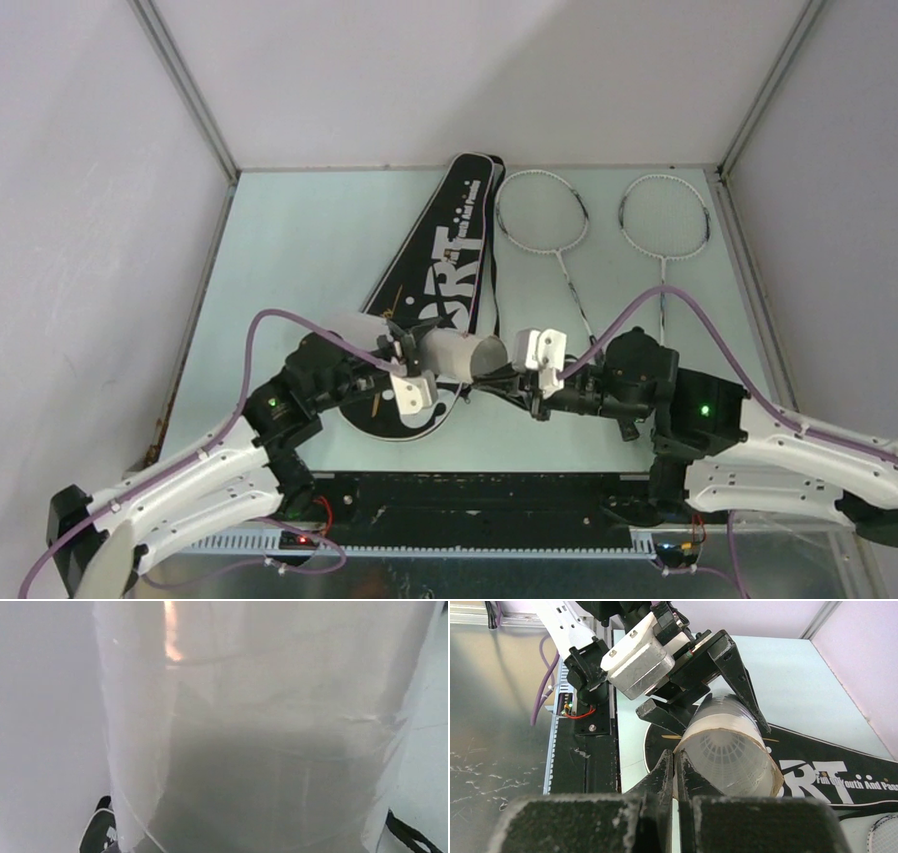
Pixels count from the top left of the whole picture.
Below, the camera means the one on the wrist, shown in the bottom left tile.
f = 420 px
Lining my fingers up with the tube near (262, 739) takes a sideways move of 4 mm to the right.
Measured from the camera, the tube near (262, 739) is 59 mm away.
